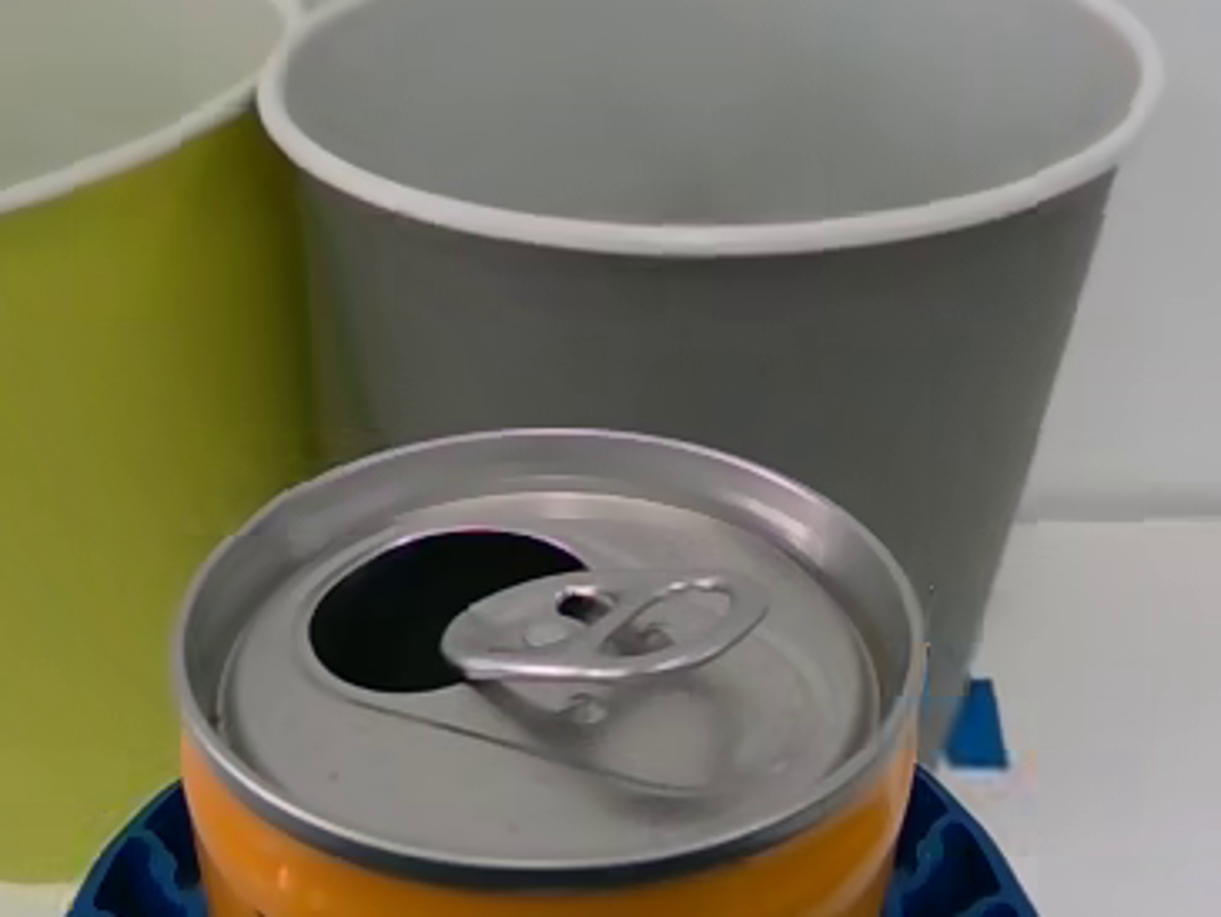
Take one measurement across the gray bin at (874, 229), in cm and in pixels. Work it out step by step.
Actual size ~ 18.4 cm
Edges: (270, 126), (1051, 383)
Size in the image = sqrt((1051 - 270)**2 + (383 - 126)**2) = 822 px
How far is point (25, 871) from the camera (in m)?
0.389
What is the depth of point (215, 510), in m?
0.348
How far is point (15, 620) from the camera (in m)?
0.330
